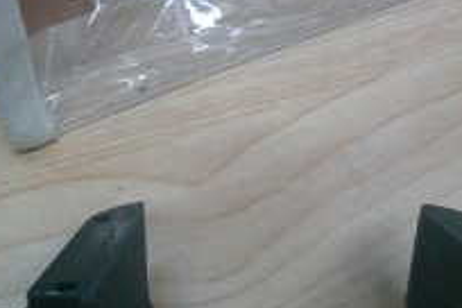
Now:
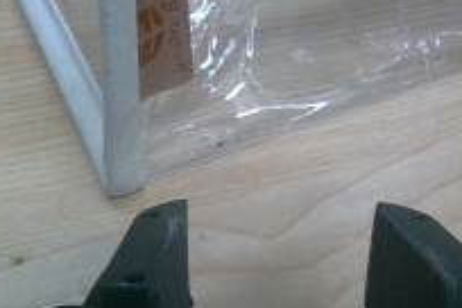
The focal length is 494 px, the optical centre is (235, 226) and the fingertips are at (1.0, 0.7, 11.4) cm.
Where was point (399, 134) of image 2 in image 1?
[344, 67]
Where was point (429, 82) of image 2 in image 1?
[377, 11]
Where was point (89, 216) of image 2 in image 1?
out of view
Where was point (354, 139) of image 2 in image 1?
[292, 75]
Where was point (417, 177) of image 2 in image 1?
[363, 112]
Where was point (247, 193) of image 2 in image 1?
[171, 139]
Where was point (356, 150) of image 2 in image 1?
[294, 87]
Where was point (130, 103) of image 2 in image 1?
[12, 35]
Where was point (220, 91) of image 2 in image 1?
[138, 30]
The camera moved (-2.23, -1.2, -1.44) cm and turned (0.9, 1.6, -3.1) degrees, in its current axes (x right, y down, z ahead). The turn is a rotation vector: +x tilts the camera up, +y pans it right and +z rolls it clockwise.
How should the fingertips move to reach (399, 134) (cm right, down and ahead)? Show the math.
Same point in image 1: (344, 67)
Lens distortion: small
Corrected for the turn = (344, 67) rotated by (-0.9, -1.6, 3.1) degrees = (337, 82)
Shift in x = 337 - 399 = -62 px
Pixels from centre = 337 - 235 = 102 px
Depth = (focal length * move right - pixels from centre * move ahead) / shift = (494 * (-2.23) - 102 * (-1.44)) / (-62) = (-1101.62 - (-146.88)) / (-62) = -954.74 / (-62) = 15.4 cm
Right of the camera = (x - centre x) * depth / focal length = (399 - 235) * 15.4 / 494 = 5.1 cm
Down from the camera = (y - centre y) * depth / focal length = (134 - 226) * 15.4 / 494 = -2.9 cm
From the fingertips = (right, down, depth) - fingertips = (5.1, -2.9, 15.4) - (1.0, 0.7, 11.4) = (4.1, -3.6, 4.0) cm
Is that point where the fingertips would close? no
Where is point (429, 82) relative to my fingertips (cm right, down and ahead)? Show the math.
Same point in image 1: (377, 11)
Lens distortion: small
Corrected for the turn = (377, 11) rotated by (-0.9, -1.6, 3.1) degrees = (372, 29)
Shift in x = 372 - 429 = -57 px
Pixels from centre = 372 - 235 = 137 px
Depth = (focal length * move right - pixels from centre * move ahead) / shift = (494 * (-2.23) - 137 * (-1.44)) / (-57) = (-1101.62 - (-197.28)) / (-57) = -904.34 / (-57) = 15.9 cm
Right of the camera = (x - centre x) * depth / focal length = (429 - 235) * 15.9 / 494 = 6.2 cm
Down from the camera = (y - centre y) * depth / focal length = (82 - 226) * 15.9 / 494 = -4.6 cm
From the fingertips = (right, down, depth) - fingertips = (6.2, -4.6, 15.9) - (1.0, 0.7, 11.4) = (5.2, -5.3, 4.5) cm
Is that point where the fingertips would close? no
